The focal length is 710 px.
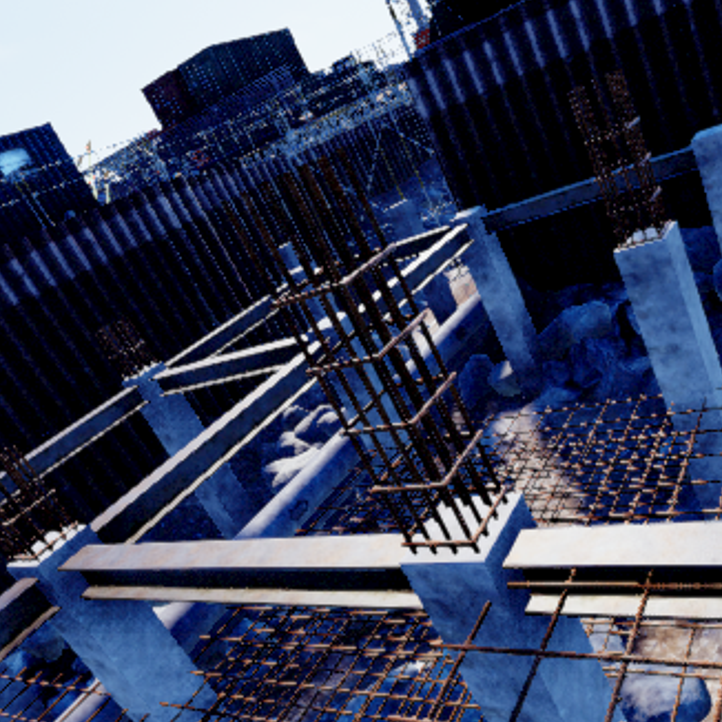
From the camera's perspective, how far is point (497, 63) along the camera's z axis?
48.7 feet

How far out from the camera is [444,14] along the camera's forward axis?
620 inches

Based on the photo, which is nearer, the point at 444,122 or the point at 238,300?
the point at 444,122

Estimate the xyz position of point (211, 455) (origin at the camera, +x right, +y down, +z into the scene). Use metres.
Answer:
(-1.75, 1.17, 9.08)

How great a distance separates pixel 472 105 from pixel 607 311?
5.48 m

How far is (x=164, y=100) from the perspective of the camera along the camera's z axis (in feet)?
126

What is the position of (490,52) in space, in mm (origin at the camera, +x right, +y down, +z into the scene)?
(2799, -6457, 14787)

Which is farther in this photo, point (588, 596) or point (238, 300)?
point (238, 300)

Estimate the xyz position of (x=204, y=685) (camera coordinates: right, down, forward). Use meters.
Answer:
(-1.66, 3.62, 8.15)

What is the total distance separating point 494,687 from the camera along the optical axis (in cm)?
436

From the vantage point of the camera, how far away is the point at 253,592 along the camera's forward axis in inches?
229

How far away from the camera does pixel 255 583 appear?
19.0ft

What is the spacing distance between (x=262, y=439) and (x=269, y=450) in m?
1.68

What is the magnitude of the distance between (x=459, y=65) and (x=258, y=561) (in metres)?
13.1

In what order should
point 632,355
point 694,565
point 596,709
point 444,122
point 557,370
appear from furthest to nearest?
point 444,122
point 557,370
point 632,355
point 596,709
point 694,565

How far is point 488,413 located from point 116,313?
384 inches

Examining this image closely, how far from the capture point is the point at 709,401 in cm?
792

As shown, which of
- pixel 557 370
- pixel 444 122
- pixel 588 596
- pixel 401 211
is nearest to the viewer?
pixel 588 596

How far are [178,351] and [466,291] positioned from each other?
31.3ft

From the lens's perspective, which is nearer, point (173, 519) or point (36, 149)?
point (173, 519)

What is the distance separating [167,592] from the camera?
21.5 feet

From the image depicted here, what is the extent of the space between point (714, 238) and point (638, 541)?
12207 millimetres

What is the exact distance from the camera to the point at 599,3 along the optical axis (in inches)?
519
